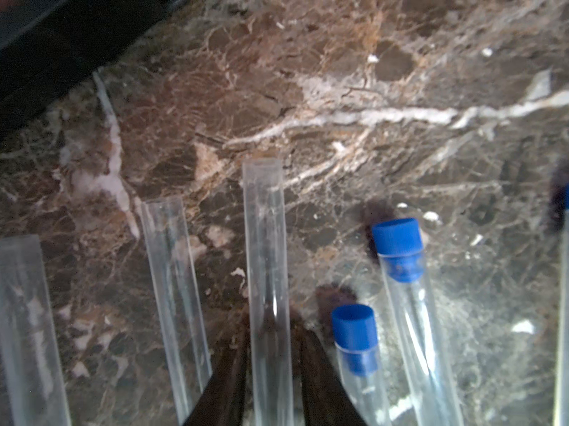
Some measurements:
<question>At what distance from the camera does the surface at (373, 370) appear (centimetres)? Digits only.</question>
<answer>9.2</answer>
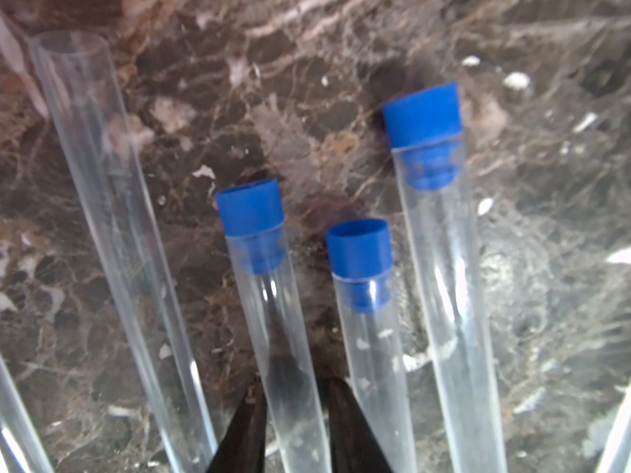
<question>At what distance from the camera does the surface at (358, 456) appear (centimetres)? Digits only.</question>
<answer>6.8</answer>
